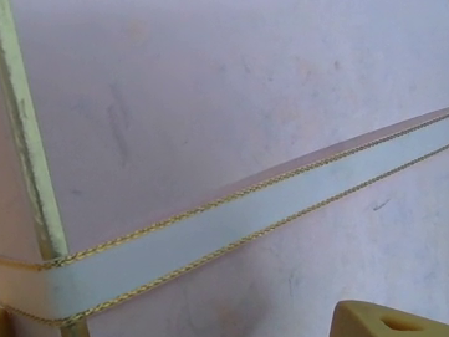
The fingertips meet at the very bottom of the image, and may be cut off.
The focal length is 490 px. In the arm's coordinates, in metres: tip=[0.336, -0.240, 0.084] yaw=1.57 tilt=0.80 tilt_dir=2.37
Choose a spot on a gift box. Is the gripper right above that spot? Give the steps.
Gift box: at (204, 142)
Where the gripper would land: (169, 325)
Offset right in the image ~ 0.002 m
Offset up in the image ~ 0.035 m
Image right, in the arm's axes = (cos(yaw), sin(yaw)) = (cos(1.57), sin(1.57)) = (0.001, 1.000)
Image up, in the arm's axes = (-sin(yaw), cos(yaw)) = (-1.000, 0.001)
Move = offset right * image right + offset up * image up = 0.002 * (0.001, 1.000) + 0.035 * (-1.000, 0.001) = (-0.035, 0.002) m
Goal = tip + move = (0.336, -0.240) + (-0.035, 0.002) = (0.301, -0.238) m
Length of the move = sqrt((-0.035)**2 + 0.002**2) = 0.035 m
Lined up (within 0.02 m)? 0.035 >= 0.02, so no
